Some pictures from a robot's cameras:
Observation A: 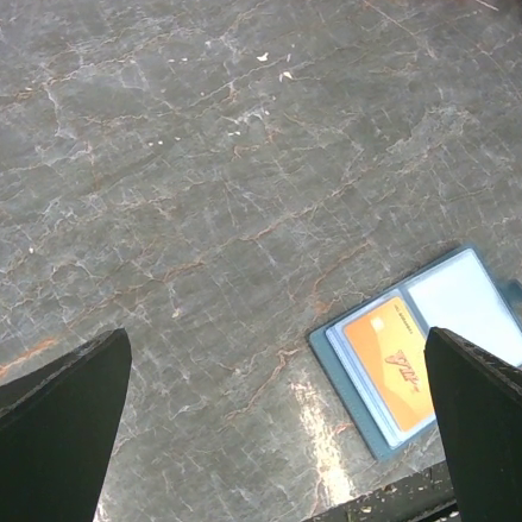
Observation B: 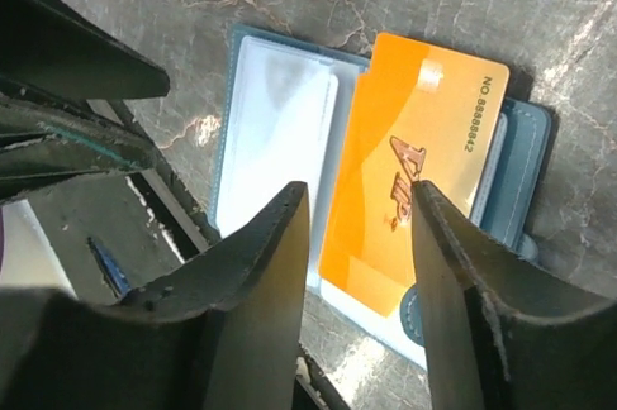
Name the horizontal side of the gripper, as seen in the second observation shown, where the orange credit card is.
Right.
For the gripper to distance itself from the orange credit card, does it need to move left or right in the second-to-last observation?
Left.
